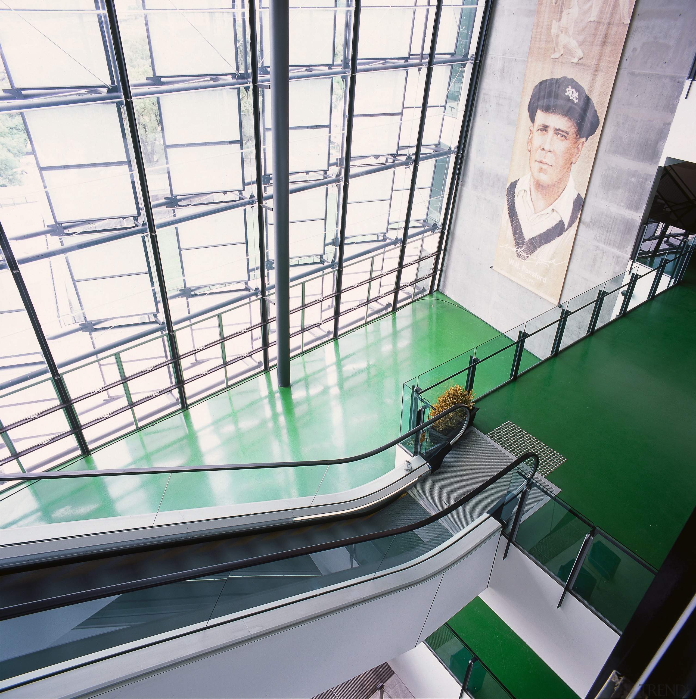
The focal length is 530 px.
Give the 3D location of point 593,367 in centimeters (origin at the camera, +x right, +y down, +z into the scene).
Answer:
(391, 29, 841)

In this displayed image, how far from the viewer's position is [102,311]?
9.39 m

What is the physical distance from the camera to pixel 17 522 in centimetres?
516

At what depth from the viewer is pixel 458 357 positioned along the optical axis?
7.89 metres

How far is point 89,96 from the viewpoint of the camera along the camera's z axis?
25.7 feet

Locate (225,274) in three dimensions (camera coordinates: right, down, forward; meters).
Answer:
(-2.46, -1.51, 10.60)

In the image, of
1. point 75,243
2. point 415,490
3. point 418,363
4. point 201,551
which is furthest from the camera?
point 418,363

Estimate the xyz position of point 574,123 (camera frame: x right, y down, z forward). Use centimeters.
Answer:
(457, -457, 1070)

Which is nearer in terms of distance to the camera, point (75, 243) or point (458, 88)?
point (75, 243)

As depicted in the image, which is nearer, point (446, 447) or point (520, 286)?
point (446, 447)

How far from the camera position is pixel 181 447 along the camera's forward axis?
407 inches

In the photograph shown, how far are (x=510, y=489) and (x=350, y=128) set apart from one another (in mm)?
8017

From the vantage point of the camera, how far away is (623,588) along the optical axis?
4.98m

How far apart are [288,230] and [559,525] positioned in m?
6.84

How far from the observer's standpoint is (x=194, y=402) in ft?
37.4

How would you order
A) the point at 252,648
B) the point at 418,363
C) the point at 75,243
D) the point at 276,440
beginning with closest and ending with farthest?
1. the point at 252,648
2. the point at 75,243
3. the point at 276,440
4. the point at 418,363

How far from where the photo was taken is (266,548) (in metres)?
5.46

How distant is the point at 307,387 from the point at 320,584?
741 centimetres

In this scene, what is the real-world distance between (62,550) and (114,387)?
606 cm

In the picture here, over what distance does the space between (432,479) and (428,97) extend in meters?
8.81

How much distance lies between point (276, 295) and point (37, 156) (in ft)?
14.8

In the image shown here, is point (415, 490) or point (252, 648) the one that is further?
point (415, 490)

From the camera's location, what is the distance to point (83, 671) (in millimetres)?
3379
